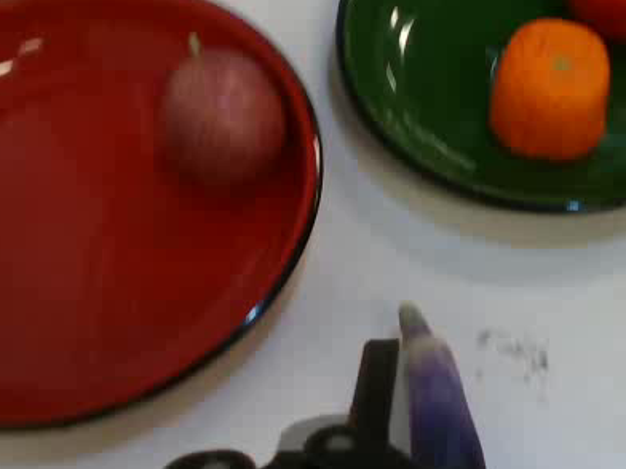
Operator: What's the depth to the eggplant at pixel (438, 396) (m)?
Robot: 0.40
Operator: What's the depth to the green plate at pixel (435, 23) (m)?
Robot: 0.55
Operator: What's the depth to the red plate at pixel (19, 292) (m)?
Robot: 0.46
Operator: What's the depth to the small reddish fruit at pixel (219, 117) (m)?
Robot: 0.45
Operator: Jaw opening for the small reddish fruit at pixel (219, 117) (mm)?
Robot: 60
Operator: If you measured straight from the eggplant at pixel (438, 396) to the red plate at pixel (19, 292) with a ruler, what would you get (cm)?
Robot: 21
